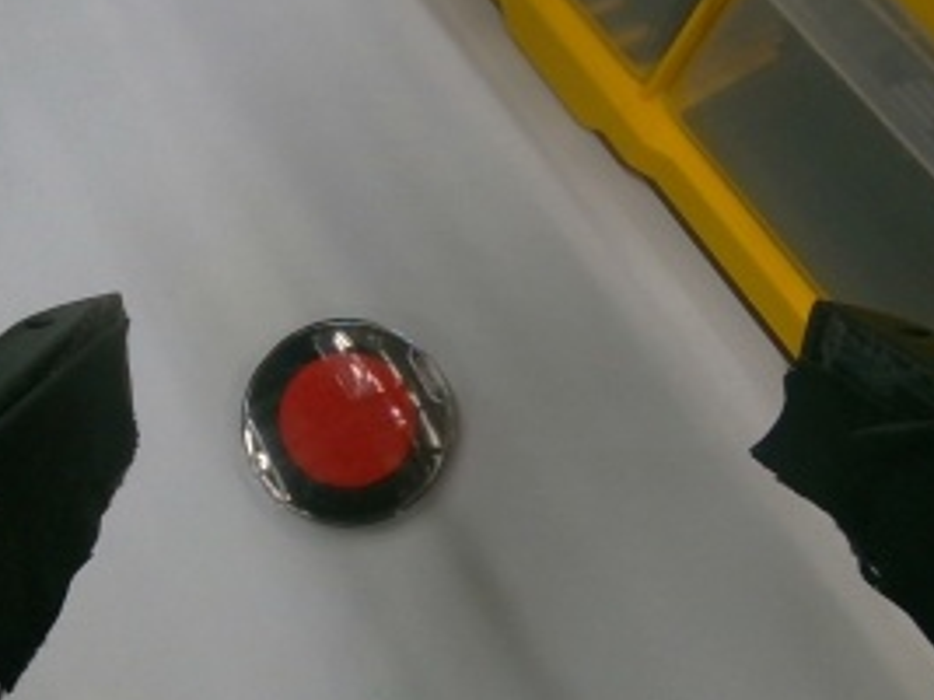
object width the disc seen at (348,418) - 6.0 cm
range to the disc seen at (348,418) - 22.2 cm
